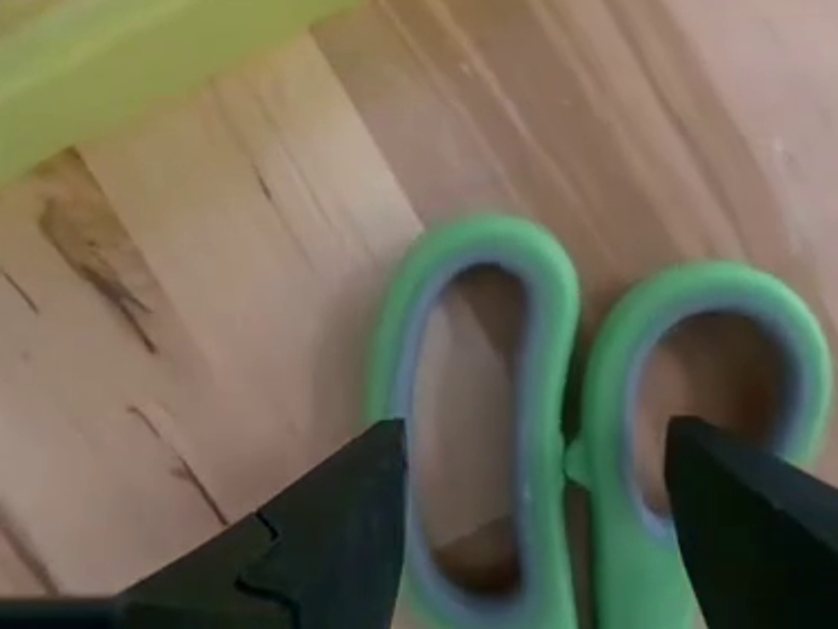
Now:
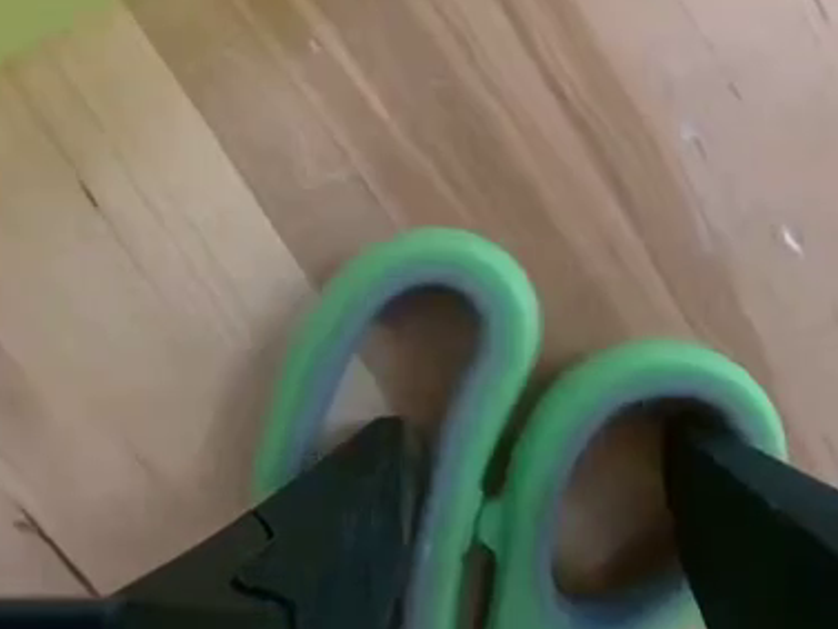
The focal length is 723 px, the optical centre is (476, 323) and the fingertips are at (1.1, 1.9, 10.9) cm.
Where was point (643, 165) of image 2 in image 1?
[740, 173]
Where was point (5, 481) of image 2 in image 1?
[169, 432]
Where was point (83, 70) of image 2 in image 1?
[268, 82]
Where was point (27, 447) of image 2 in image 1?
[191, 405]
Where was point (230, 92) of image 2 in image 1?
[389, 103]
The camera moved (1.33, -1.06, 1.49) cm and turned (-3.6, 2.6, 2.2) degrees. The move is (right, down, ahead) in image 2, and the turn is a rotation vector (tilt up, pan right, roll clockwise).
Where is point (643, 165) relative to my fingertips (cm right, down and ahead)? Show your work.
Same point in image 1: (740, 173)
Lens distortion: small
Without the rotation = (740, 173) rotated by (3.6, -2.6, -2.2) degrees = (700, 118)
Shift in x = 700 − 643 = 57 px
Pixels from centre = 700 − 476 = 224 px
Depth = (focal length × move right − pixels from centre × move ahead) ÷ shift = (723 × 1.33 − 224 × 1.49) ÷ 57 = (961.59 − 333.76) ÷ 57 = 627.83 ÷ 57 = 11.0 cm
Right of the camera = (x − centre x) × depth ÷ focal length = (643 − 476) × 11.0 ÷ 723 = 2.5 cm
Down from the camera = (y − centre y) × depth ÷ focal length = (165 − 323) × 11.0 ÷ 723 = -2.4 cm
Offset = (right, down, depth) − fingertips = (2.5, -2.4, 11.0) − (1.1, 1.9, 10.9) = (1.4, -4.3, 0.1) cm
Between the fingers? no
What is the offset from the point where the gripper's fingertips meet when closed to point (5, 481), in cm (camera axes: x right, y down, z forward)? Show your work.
Same point in image 1: (169, 432)
Lens distortion: small
Without the rotation = (169, 432) rotated by (3.6, -2.6, -2.2) degrees = (136, 400)
Shift in x = 136 − 5 = 131 px
Pixels from centre = 136 − 476 = -340 px
Depth = (focal length × move right − pixels from centre × move ahead) ÷ shift = (723 × 1.33 − (-340) × 1.49) ÷ 131 = (961.59 − (-506.6)) ÷ 131 = 1468.19 ÷ 131 = 11.2 cm
Right of the camera = (x − centre x) × depth ÷ focal length = (5 − 476) × 11.2 ÷ 723 = -7.3 cm
Down from the camera = (y − centre y) × depth ÷ focal length = (481 − 323) × 11.2 ÷ 723 = 2.4 cm
Offset = (right, down, depth) − fingertips = (-7.3, 2.4, 11.2) − (1.1, 1.9, 10.9) = (-8.4, 0.5, 0.3) cm
Between the fingers? no
